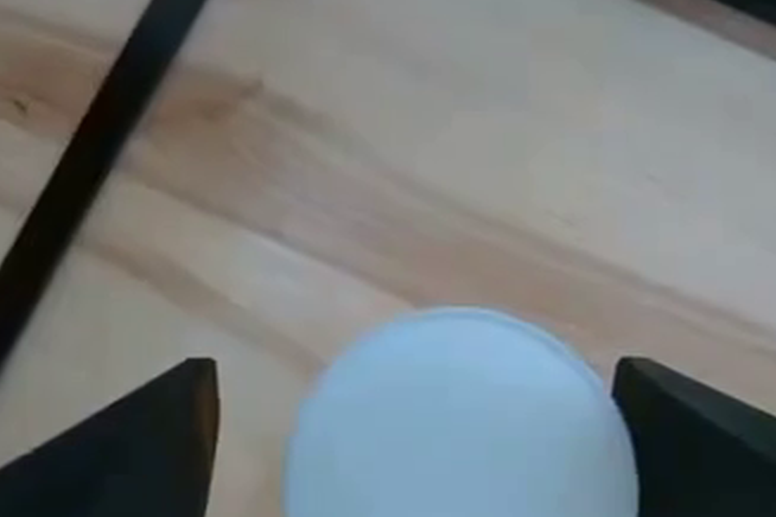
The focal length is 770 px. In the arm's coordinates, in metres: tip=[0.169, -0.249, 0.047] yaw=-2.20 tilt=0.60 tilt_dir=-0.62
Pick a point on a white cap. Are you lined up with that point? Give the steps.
White cap: pixel (461, 473)
Spot straight below the gripper: (421, 392)
Gap right in the picture ≈ 0.004 m
Gap up in the picture ≈ -0.011 m
Picture right, in the arm's axes = (cos(yaw), sin(yaw)) = (cos(-2.20), sin(-2.20)) = (-0.589, -0.808)
Picture up, in the arm's axes = (-sin(yaw), cos(yaw)) = (0.808, -0.589)
Move = gap right × picture right + gap up × picture up = 0.004 × (-0.589, -0.808) + (-0.011) × (0.808, -0.589) = (-0.011, 0.003) m
New position = tip + move = (0.169, -0.249) + (-0.011, 0.003) = (0.158, -0.246) m
Length of the move = √((-0.011)² + 0.003²) = 0.011 m
Lined up (within 0.02 m)? 0.011 < 0.02, so yes
